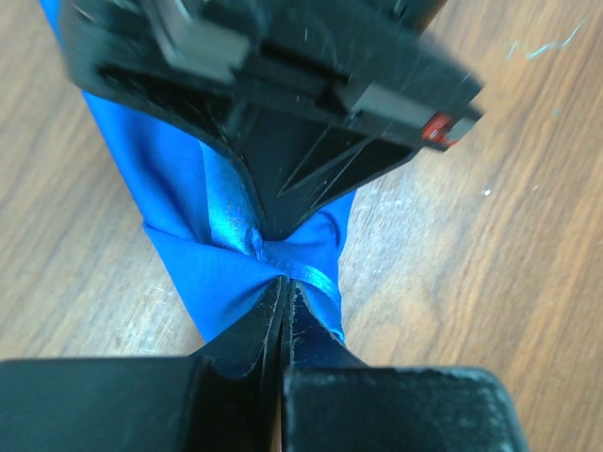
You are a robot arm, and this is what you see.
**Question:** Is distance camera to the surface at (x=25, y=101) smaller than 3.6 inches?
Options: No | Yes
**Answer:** No

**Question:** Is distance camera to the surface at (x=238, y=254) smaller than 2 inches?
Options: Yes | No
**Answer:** No

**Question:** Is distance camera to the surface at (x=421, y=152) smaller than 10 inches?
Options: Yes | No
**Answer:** Yes

